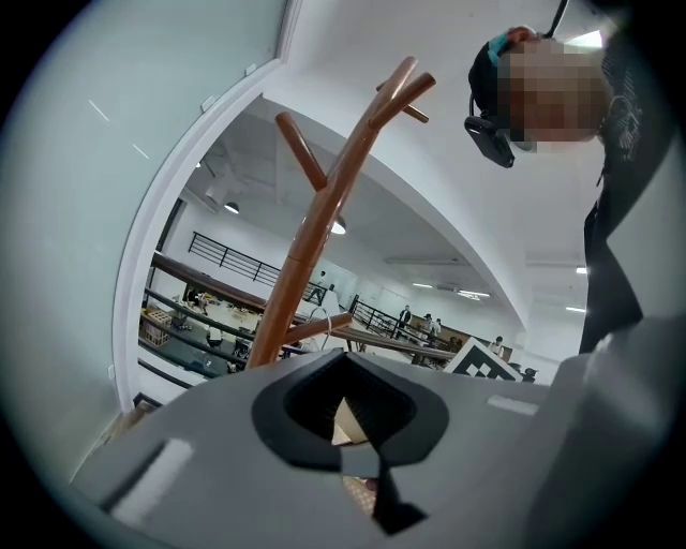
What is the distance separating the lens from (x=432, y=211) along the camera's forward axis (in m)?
1.335

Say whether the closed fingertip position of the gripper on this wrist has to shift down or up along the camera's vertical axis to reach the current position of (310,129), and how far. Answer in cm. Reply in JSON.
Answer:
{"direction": "up", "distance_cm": 110.2}

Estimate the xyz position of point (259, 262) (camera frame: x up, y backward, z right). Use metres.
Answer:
(0.487, -6.244, -3.465)

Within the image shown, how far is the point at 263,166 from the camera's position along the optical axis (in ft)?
12.621

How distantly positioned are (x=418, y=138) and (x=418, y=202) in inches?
28.28

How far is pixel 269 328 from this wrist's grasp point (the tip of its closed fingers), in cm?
10.0

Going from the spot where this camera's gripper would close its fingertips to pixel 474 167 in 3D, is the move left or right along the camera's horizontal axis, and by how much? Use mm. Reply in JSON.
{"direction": "right", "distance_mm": 1587}

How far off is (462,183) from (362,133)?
6.975 ft

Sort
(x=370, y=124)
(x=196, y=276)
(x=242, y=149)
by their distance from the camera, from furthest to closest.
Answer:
(x=242, y=149) > (x=196, y=276) > (x=370, y=124)

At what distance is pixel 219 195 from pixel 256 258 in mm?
3312

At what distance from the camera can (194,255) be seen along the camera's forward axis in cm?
532.1

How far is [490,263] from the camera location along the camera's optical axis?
5.859 feet

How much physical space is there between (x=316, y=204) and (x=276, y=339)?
0.490ft

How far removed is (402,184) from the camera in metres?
1.185

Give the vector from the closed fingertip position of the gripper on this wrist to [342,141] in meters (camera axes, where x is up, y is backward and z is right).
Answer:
(1.005, -0.854, -0.017)

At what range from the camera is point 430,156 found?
131.3 cm

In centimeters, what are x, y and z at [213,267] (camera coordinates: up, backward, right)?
(26.6, -566.6, -539.3)

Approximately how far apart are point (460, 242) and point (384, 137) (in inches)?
52.90

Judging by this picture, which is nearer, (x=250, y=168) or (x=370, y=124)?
(x=370, y=124)

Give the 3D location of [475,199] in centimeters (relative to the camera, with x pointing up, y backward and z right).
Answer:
(94.1, -161.3, 167.1)

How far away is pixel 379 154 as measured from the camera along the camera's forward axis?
1045 mm

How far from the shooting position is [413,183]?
3.836 feet

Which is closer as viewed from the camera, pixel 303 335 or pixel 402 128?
pixel 303 335

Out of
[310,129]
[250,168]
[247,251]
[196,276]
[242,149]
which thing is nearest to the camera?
[196,276]

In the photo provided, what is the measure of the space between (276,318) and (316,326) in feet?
0.179

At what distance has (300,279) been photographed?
0.164 meters
